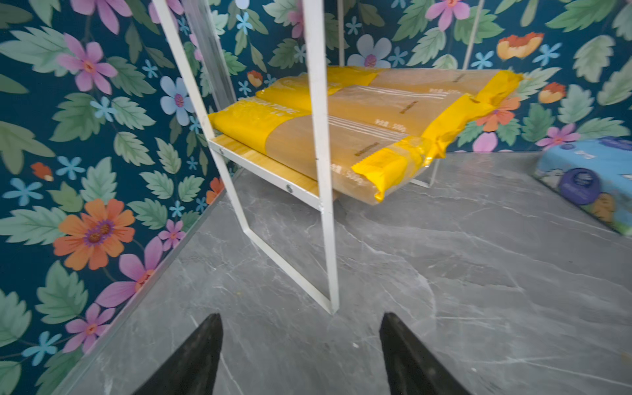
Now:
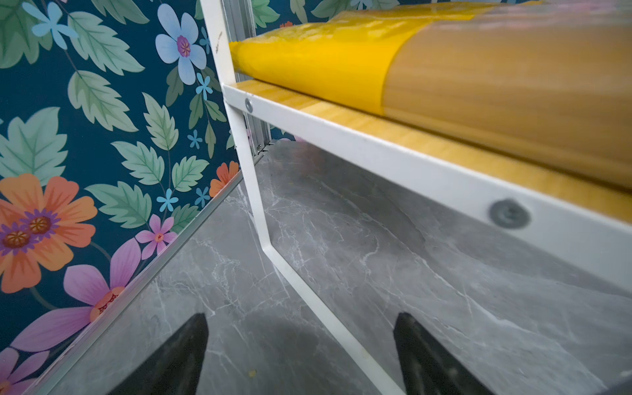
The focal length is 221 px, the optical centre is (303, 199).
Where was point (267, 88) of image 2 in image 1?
[230, 141]
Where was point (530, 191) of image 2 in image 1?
[290, 181]
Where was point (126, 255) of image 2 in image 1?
[153, 248]
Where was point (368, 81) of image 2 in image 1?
[261, 145]
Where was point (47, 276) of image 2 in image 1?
[111, 260]
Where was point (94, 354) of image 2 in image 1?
[148, 297]
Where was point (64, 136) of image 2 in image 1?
[114, 173]
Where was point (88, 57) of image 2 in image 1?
[123, 123]
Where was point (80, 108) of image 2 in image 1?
[121, 155]
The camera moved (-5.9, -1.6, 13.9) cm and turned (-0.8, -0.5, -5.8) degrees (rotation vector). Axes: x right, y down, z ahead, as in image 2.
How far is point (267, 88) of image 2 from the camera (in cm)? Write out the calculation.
In image 1: (230, 141)
Lens distortion: small, but non-square pixels can throw off triangulation
Estimated depth ≈ 13.6 cm
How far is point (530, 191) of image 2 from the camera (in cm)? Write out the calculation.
In image 1: (290, 181)
Lens distortion: small
Corrected for the turn = (290, 181) rotated by (0.8, 0.5, 5.8) degrees = (294, 177)
Disparity in x = 294 − 530 = -236 px
Pixels from centre = 294 − 303 = -9 px
Depth = (focal length × move right − pixels from centre × move ahead) / disparity = (221 × (-5.9) − (-9) × 13.9) / (-236) = (-1303.9 − (-125.1)) / (-236) = -1178.8 / (-236) = 5.0 cm
